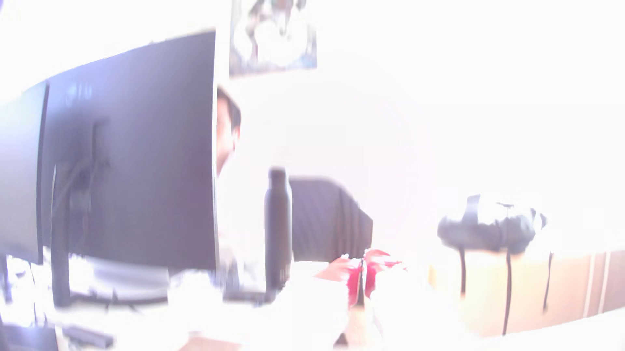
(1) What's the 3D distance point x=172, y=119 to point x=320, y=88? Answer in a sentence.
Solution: The direct distance between point x=172, y=119 and point x=320, y=88 works out to 17 cm.
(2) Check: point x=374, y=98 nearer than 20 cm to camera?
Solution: Nope
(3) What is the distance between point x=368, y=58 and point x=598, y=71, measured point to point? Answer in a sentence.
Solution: distance from point x=368, y=58 to point x=598, y=71 is roughly 29 cm
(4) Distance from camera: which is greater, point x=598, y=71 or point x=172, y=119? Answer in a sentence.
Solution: For point x=598, y=71 versus point x=172, y=119, the deeper object is point x=598, y=71.
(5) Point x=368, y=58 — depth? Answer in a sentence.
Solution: Point x=368, y=58 has a depth from the camera of 40 cm.
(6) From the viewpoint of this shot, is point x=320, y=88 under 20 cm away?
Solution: Nope
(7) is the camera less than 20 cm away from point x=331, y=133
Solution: Nope
